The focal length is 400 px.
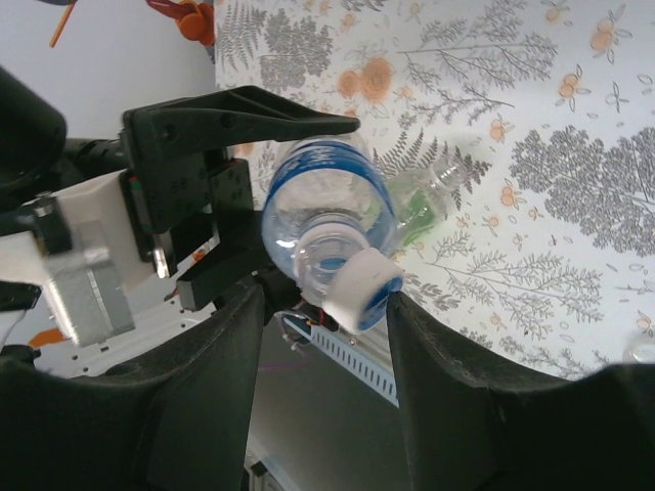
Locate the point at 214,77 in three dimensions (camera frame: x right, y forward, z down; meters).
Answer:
(-0.217, 0.754, -0.314)

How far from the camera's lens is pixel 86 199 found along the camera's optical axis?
6.89 inches

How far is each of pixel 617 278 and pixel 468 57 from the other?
0.223 m

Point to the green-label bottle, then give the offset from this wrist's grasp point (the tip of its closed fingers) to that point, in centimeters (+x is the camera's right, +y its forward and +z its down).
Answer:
(435, 199), offset (11.0, 26.4, -6.4)

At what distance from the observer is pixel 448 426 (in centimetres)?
7.2

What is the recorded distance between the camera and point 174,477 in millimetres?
70

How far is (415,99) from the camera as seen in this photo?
0.408 metres

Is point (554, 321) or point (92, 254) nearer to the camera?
point (92, 254)

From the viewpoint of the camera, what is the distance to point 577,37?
295 mm

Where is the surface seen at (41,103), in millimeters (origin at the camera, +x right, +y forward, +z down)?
(-158, 218, -77)

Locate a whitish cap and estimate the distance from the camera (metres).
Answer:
(358, 292), 0.141 metres

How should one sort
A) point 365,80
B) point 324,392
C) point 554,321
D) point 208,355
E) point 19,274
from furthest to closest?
point 324,392, point 365,80, point 554,321, point 19,274, point 208,355

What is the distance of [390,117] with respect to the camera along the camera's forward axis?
1.427ft

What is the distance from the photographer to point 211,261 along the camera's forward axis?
22.8cm

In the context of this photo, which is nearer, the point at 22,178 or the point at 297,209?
the point at 297,209

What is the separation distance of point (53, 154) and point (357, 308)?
19.7 cm

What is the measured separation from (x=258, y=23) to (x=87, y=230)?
0.513m

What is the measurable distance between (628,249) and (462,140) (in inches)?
6.43

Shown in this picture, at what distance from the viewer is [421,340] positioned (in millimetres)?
93
